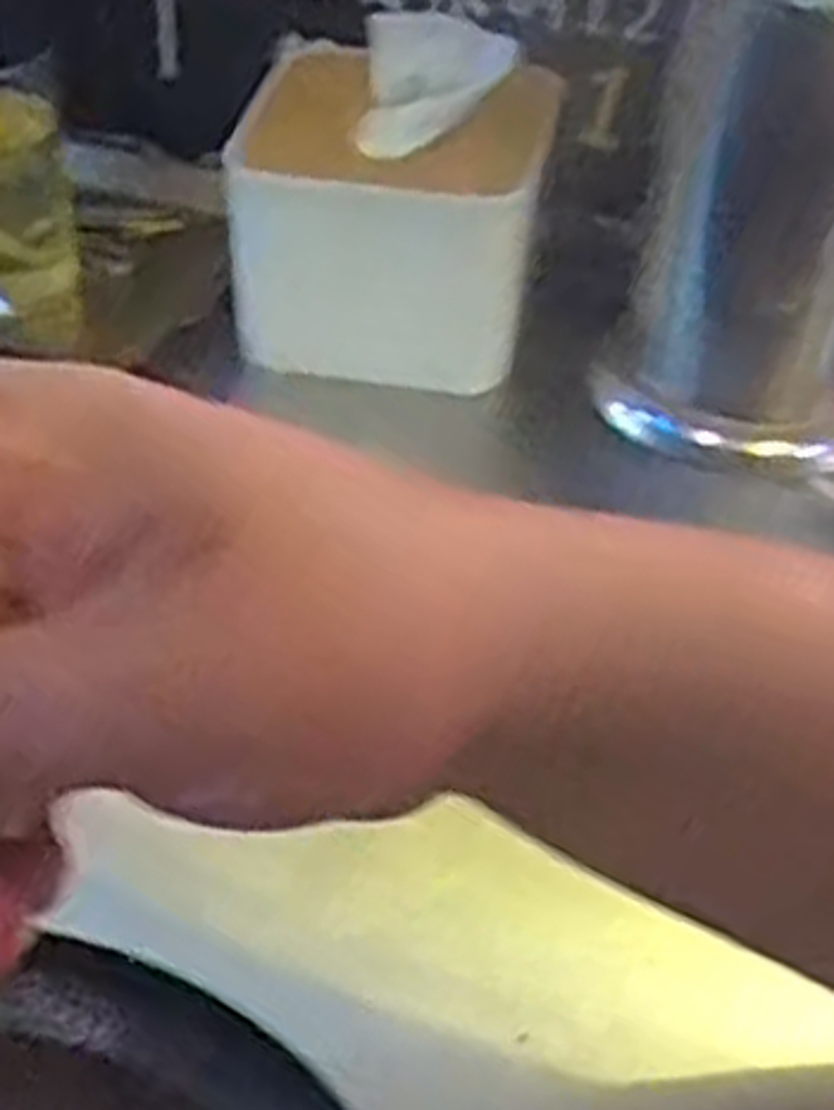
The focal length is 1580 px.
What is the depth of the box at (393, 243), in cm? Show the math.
Endpoints: (367, 50), (367, 384)
Actual size: about 13.1 cm
Apparent size = 384 - 50 = 334 px
Depth = focal length * actual size / apparent size = 1580 * 13.1 / 334 = 62.0 cm
